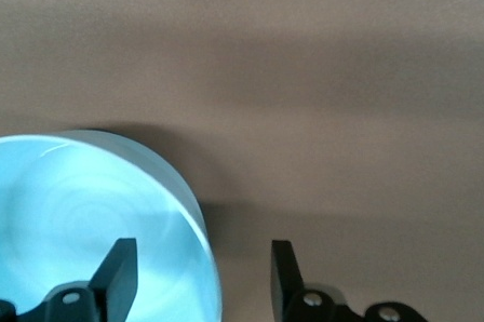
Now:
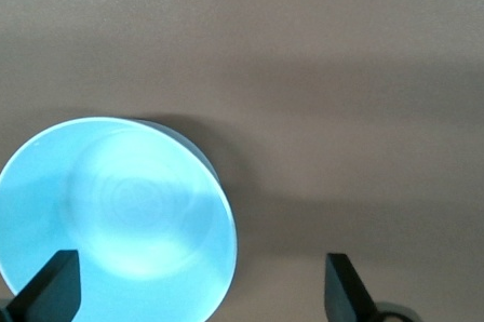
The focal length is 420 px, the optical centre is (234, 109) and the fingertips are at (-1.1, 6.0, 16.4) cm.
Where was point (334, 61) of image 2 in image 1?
[326, 38]
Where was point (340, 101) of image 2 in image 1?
[334, 90]
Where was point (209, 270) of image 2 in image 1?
[193, 308]
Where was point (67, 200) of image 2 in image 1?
[7, 230]
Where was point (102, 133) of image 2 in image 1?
[45, 150]
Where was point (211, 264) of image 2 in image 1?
[195, 300]
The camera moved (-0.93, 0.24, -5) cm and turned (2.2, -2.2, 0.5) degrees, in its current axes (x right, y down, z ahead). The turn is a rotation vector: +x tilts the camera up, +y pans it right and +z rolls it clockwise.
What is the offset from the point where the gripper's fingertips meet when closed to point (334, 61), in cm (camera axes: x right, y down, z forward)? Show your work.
In image 1: (326, 38)
Lens distortion: small
Corrected for the turn = (326, 38) rotated by (-2.2, 2.2, -0.5) degrees = (342, 53)
Shift in x = 342 - 334 = 8 px, too small to triangulate
Estimated depth ≈ 21.2 cm
Right of the camera = (x - centre x) * depth / focal length = (334 - 234) * 21.2 / 420 = 5.0 cm
Down from the camera = (y - centre y) * depth / focal length = (61 - 109) * 21.2 / 420 = -2.4 cm
Offset = (right, down, depth) - fingertips = (5.0, -2.4, 21.2) - (-1.1, 6.0, 16.4) = (6.1, -8.4, 4.8) cm
Between the fingers? no
